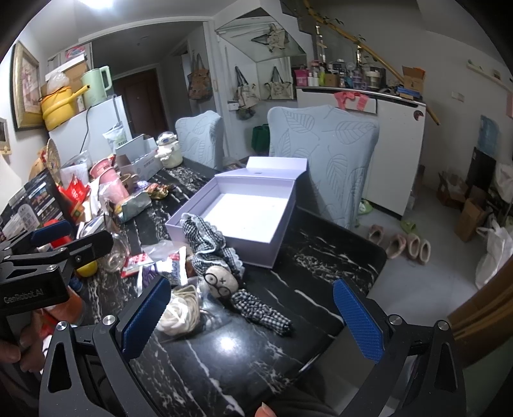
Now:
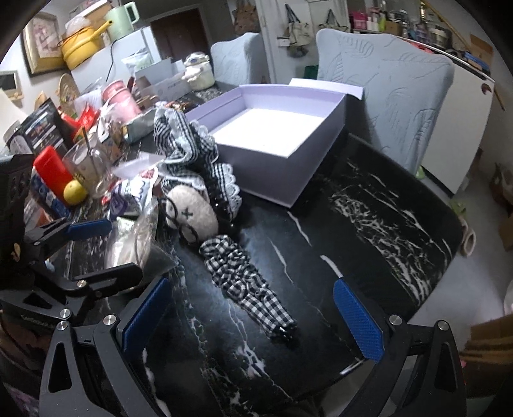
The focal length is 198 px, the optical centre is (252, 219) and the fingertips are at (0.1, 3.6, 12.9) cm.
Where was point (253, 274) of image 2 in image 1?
[264, 304]
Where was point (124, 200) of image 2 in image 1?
[161, 276]
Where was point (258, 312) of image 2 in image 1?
[272, 321]
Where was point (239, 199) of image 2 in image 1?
[243, 268]
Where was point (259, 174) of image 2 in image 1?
[250, 252]
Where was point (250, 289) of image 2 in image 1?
[264, 312]
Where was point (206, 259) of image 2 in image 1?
[236, 303]
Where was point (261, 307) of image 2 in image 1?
[273, 318]
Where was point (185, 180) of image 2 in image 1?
[215, 262]
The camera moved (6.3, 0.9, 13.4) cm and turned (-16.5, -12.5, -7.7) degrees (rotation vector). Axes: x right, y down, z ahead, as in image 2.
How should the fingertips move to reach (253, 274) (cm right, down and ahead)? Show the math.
Match in image 1: (264, 304)
Lens distortion: small
With the camera's turn undone = (264, 304) rotated by (16.5, 12.5, 7.7) degrees = (299, 248)
Disparity in x = 299 - 253 = 46 px
Pixels from centre = 299 - 252 = 47 px
Depth = (focal length * move right - pixels from centre * move ahead) / disparity = (198 * 6.3 - 47 * 13.4) / 46 = (1247.4 - 629.8) / 46 = 617.6 / 46 = 13.4 cm
Right of the camera ≈ 0.1 cm
Down from the camera ≈ 3.9 cm
Offset = (right, down, depth) - fingertips = (0.1, 3.9, 13.4) - (0.1, 3.6, 12.9) = (0.0, 0.3, 0.5) cm
If I closed now, would that point be between the fingertips? maybe
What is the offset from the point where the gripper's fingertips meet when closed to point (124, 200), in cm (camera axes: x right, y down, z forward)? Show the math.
Match in image 1: (161, 276)
Lens distortion: too large to triangulate
Depth by eye ≈ 19.8 cm
Right of the camera ≈ -15.1 cm
Down from the camera ≈ -2.2 cm
Offset = (right, down, depth) - fingertips = (-15.1, -2.2, 19.8) - (0.1, 3.6, 12.9) = (-15.2, -5.8, 6.9) cm
If I closed now, would that point be between the fingertips? no
